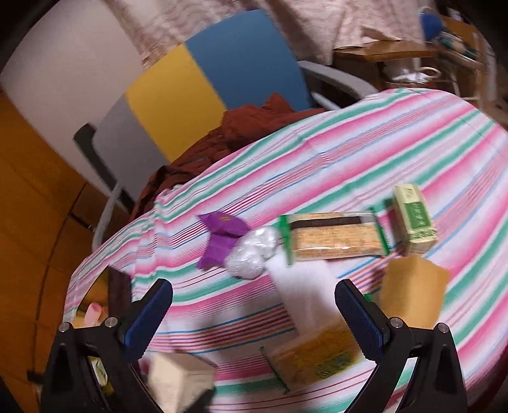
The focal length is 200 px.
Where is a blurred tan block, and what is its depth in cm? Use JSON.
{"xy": [413, 292], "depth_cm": 9.8}
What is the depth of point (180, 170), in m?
0.624
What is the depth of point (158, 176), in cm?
63.3
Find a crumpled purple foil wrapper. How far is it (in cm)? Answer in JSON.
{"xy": [222, 238], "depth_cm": 24.3}
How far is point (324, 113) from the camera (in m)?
0.306
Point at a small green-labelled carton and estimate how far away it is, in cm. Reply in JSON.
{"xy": [413, 219], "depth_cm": 14.0}
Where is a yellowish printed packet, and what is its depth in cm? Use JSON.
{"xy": [317, 356], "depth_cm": 12.5}
